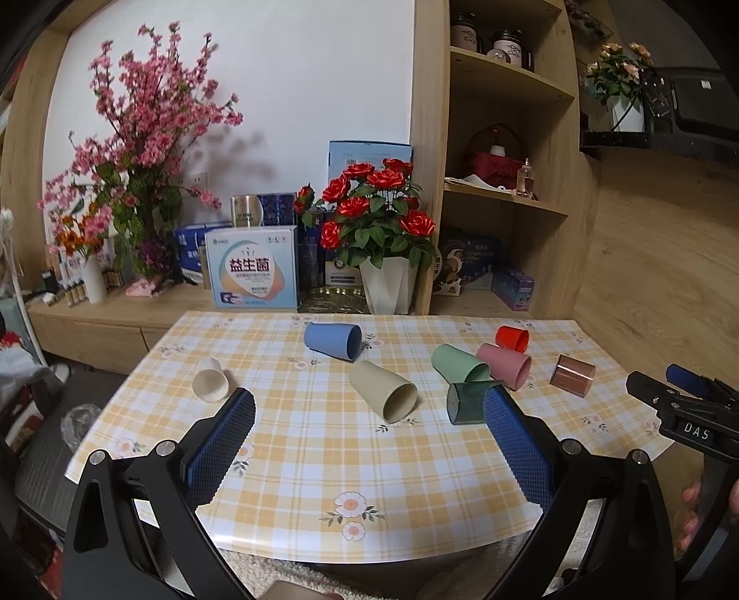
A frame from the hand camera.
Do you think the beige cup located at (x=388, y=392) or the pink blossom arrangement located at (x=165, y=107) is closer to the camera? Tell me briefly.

The beige cup is nearer the lens.

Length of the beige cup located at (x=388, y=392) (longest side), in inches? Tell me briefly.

That's around 4.7 in.

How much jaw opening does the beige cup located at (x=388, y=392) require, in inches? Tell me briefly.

I'd say 2.5 in.

